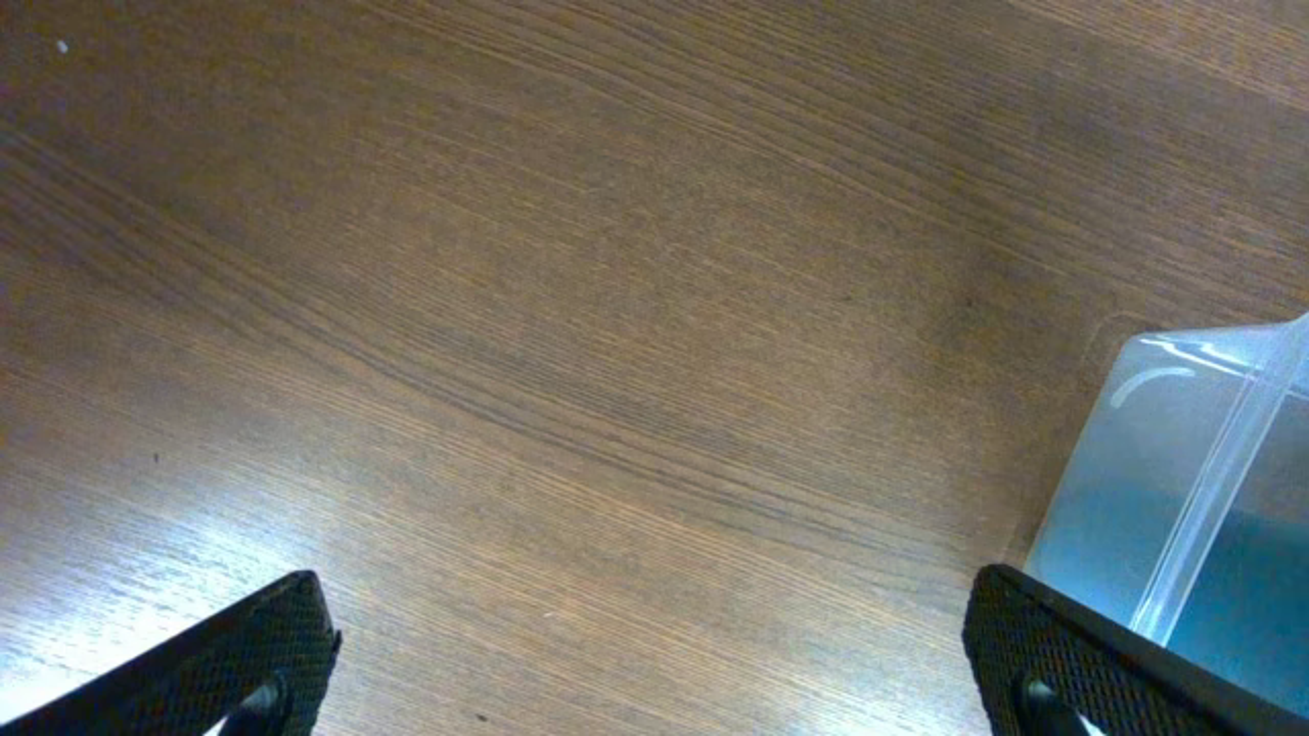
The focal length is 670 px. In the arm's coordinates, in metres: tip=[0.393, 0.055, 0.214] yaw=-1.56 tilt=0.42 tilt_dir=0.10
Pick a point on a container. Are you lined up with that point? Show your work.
Container: pixel (1175, 530)
Where the gripper would land: (671, 421)
Offset right in the picture ≈ 0.167 m
Offset up in the picture ≈ -0.022 m
Picture right, in the arm's axes = (cos(yaw), sin(yaw)) = (cos(-1.56), sin(-1.56)) = (0.011, -1.000)
Picture up, in the arm's axes = (-sin(yaw), cos(yaw)) = (1.000, 0.011)
Move = offset right × picture right + offset up × picture up = 0.167 × (0.011, -1.000) + (-0.022) × (1.000, 0.011) = (-0.020, -0.167) m
Target = tip + move = (0.393, 0.055) + (-0.020, -0.167) = (0.373, -0.112) m
Distance to move = √((-0.020)² + (-0.167)²) = 0.168 m
Lined up (within 0.02 m)? 0.168 ≥ 0.02, so no
